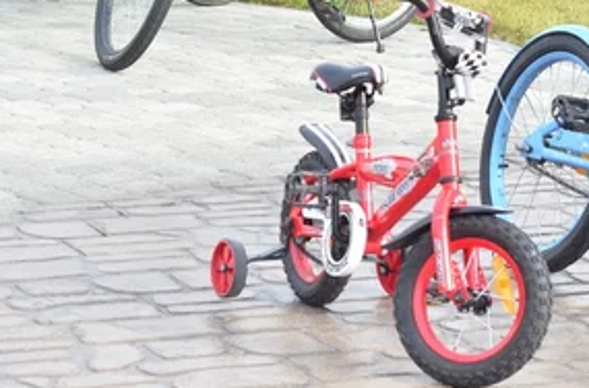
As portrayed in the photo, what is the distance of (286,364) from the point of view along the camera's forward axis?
904 cm

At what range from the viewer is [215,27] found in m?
17.2

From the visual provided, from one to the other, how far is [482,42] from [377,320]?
976mm

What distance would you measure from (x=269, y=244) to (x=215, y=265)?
106 centimetres

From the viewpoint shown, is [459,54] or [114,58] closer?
[459,54]

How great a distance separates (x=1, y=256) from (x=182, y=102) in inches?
151

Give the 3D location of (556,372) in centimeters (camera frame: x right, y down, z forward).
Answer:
(67, 46, 898)

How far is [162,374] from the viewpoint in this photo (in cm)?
889

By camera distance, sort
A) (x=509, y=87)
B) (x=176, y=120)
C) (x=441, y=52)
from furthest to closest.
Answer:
(x=176, y=120), (x=509, y=87), (x=441, y=52)

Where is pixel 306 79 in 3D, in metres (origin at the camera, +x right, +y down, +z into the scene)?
(0.05, -0.50, 15.28)

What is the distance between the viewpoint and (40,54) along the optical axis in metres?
15.8

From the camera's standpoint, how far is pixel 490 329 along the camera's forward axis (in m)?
9.11

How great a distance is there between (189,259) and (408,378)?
6.51 feet

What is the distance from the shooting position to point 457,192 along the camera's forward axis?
28.8 ft

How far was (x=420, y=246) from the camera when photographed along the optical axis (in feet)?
28.8

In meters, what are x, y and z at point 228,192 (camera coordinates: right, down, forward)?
(-0.23, 0.00, 12.08)

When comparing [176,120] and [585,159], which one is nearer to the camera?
[585,159]

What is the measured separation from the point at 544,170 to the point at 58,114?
13.4ft

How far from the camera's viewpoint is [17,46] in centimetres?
1612

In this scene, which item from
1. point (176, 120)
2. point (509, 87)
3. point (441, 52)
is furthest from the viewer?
point (176, 120)

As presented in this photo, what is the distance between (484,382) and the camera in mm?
8605

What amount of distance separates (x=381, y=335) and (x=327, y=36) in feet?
24.9

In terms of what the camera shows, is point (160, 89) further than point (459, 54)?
Yes
